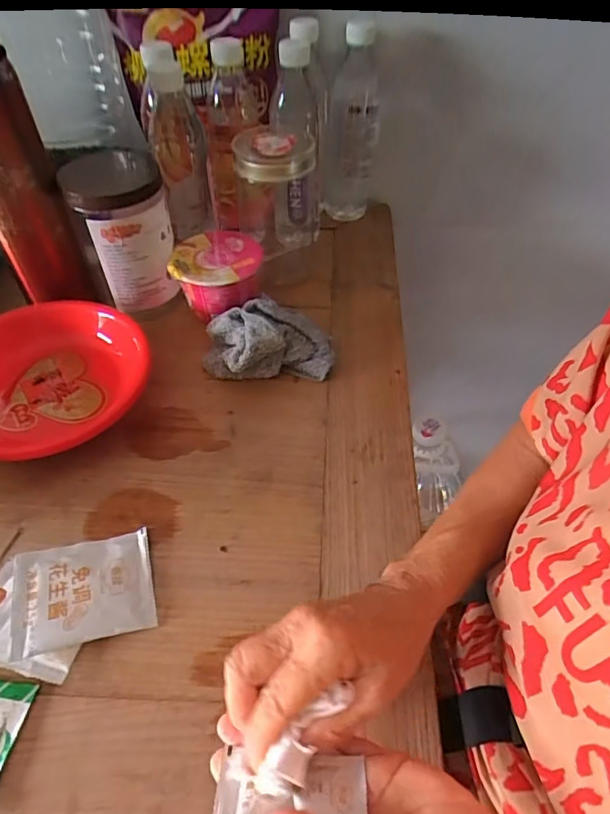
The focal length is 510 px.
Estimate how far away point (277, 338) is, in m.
0.50
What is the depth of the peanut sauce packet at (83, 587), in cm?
37.9
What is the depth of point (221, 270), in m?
0.54
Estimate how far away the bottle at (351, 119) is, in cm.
64.4
